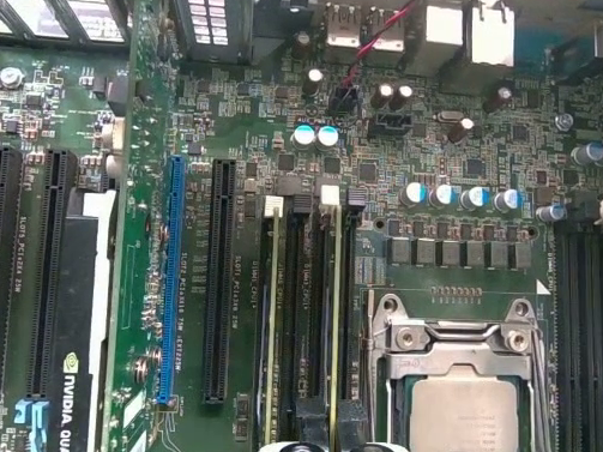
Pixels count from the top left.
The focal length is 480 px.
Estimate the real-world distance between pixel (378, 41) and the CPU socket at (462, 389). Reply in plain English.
Looks like 13.9cm.
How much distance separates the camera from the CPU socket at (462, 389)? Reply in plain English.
Looks like 18.2cm.
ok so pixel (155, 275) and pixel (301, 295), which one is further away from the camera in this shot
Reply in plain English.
Farther: pixel (301, 295)
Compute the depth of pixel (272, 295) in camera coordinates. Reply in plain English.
Looks like 17.4cm.
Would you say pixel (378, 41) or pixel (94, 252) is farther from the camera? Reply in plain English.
It would be pixel (378, 41).
